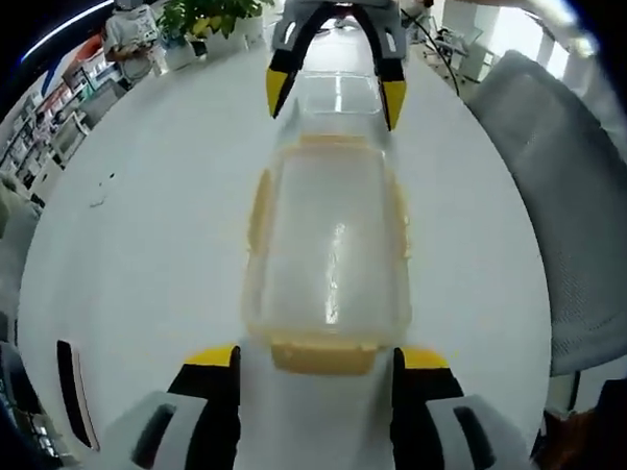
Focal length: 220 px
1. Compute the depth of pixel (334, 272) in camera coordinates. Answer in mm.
149 millimeters
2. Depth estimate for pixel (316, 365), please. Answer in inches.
4.7 inches
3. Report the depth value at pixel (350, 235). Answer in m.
0.161 meters
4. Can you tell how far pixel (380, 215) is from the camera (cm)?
16.8 centimeters
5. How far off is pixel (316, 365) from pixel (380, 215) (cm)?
11.9 centimeters
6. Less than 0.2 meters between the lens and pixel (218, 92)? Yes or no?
no
